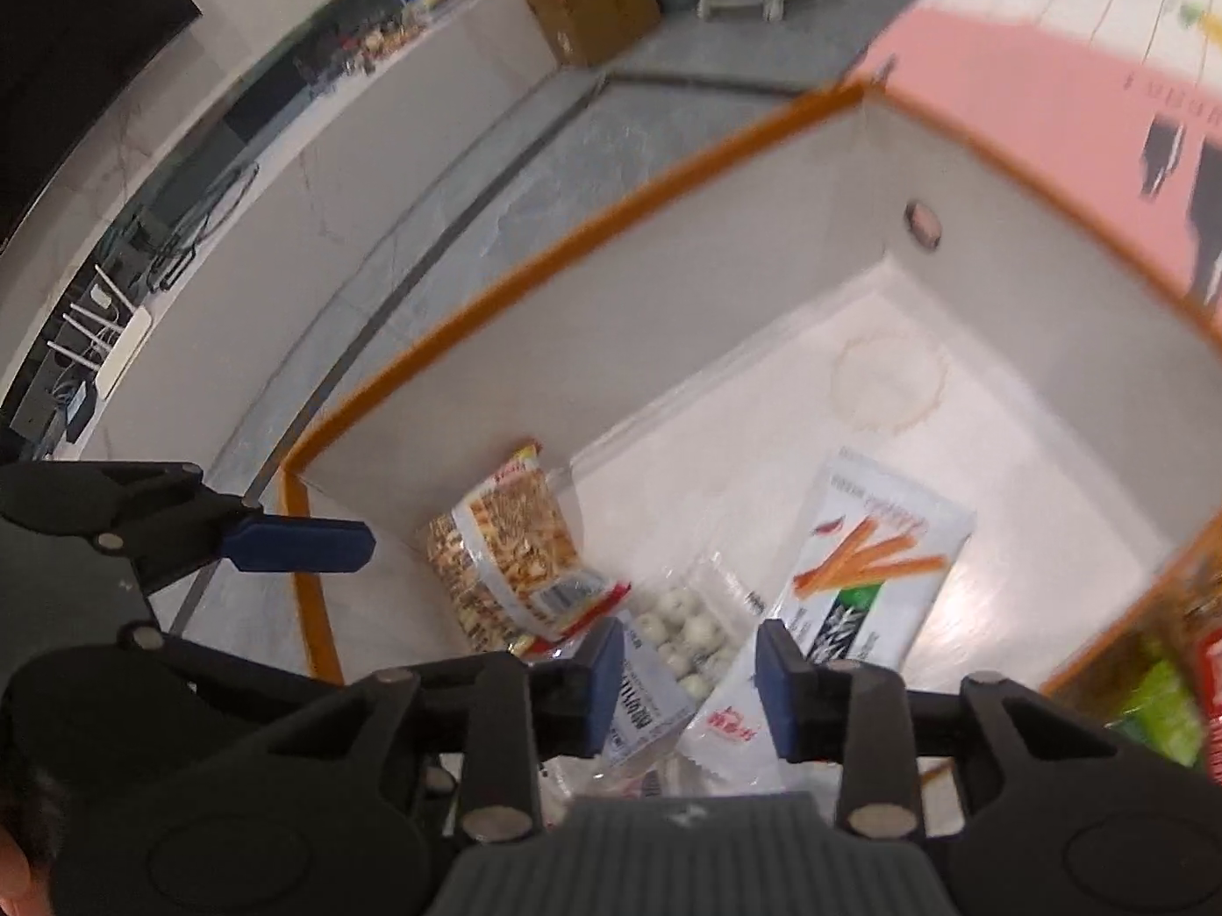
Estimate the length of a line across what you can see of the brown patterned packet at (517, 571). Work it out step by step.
Actual size ≈ 7.4 cm
Edges: (468, 493), (560, 639)
Size in pixels = √((560 - 468)² + (639 - 493)²) = 173 px
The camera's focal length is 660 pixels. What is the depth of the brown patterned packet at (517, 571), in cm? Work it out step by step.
Distance from the camera = focal length × actual size / size in pixels = 660 × 7.4 / 173 = 28.2 cm
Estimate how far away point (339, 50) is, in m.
1.158
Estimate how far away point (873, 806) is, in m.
0.059
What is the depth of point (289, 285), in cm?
113.6
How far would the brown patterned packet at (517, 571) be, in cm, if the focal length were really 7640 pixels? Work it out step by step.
Distance from the camera = focal length × actual size / size in pixels = 7640 × 7.4 / 173 = 326.8 cm
